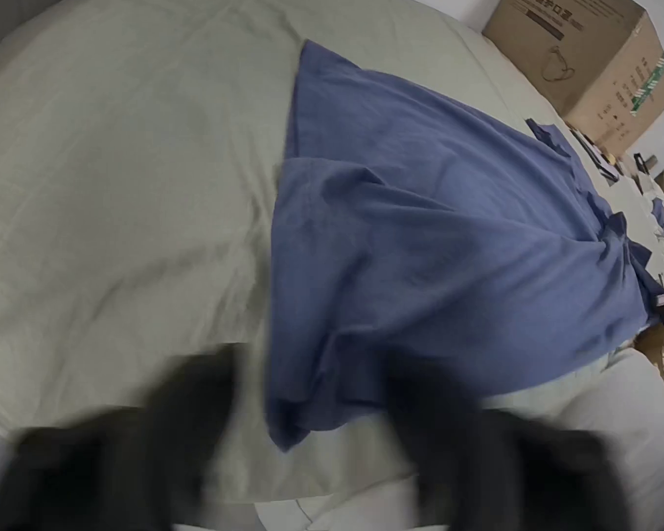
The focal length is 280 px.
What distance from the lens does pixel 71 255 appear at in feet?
0.382

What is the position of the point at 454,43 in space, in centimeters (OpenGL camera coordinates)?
(30.7, 50.8, -47.5)

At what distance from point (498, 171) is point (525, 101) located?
1.343ft

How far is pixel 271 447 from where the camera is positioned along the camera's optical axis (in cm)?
12.4

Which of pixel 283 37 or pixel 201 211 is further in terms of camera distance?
pixel 283 37

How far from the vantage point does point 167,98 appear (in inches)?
7.03

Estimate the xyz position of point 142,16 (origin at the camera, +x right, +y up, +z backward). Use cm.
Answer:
(-27.4, 35.3, -22.2)

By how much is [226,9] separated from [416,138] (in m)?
0.351

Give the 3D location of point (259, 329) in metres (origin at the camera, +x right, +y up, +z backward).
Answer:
(-0.037, -0.034, -0.140)

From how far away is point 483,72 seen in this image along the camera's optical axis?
17.05 inches

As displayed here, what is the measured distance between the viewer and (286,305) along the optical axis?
0.147 meters

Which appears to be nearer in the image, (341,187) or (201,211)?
(201,211)

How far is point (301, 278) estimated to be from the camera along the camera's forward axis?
155mm

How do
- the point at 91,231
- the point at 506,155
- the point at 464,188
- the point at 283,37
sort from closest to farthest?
the point at 91,231, the point at 464,188, the point at 283,37, the point at 506,155

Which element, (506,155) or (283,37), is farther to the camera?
(506,155)

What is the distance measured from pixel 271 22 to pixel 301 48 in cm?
9.3

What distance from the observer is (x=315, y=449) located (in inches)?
4.94

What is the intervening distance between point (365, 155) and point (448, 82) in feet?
0.882

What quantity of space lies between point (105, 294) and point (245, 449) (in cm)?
11.0

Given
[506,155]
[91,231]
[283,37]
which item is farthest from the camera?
[506,155]

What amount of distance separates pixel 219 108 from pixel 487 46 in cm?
96.3

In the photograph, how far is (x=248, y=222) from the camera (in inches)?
6.35

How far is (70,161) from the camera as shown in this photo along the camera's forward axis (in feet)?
0.437
